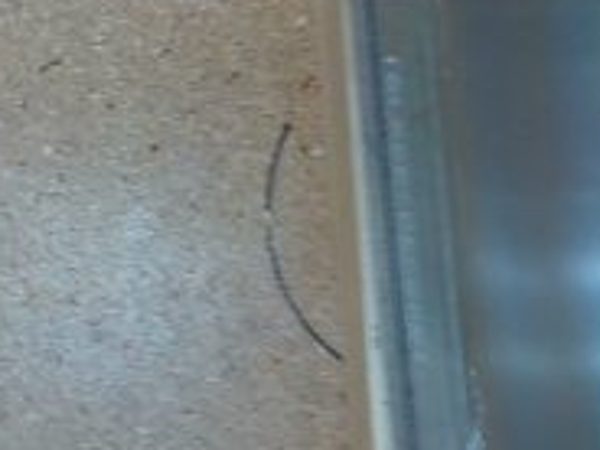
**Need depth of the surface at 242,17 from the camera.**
It's 29.7 centimetres away.

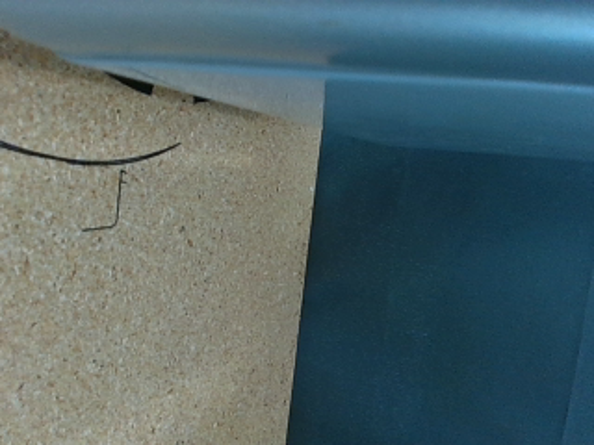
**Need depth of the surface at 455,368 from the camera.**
It's 39.8 centimetres away.

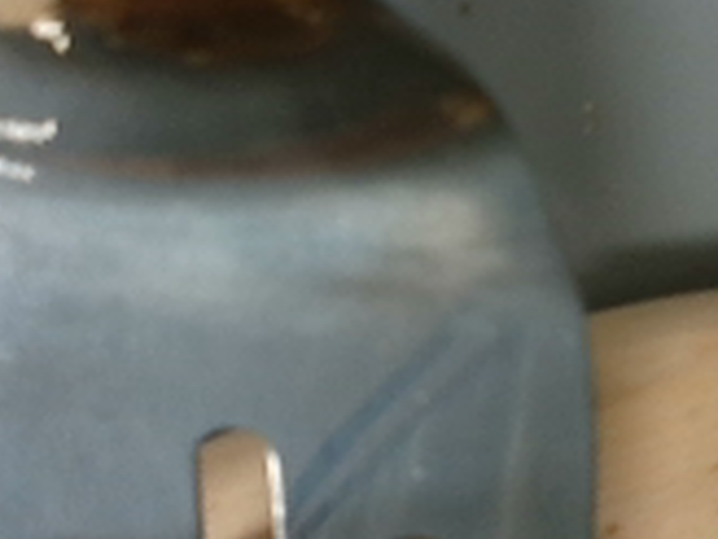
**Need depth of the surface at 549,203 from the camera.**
It's 13.4 centimetres away.

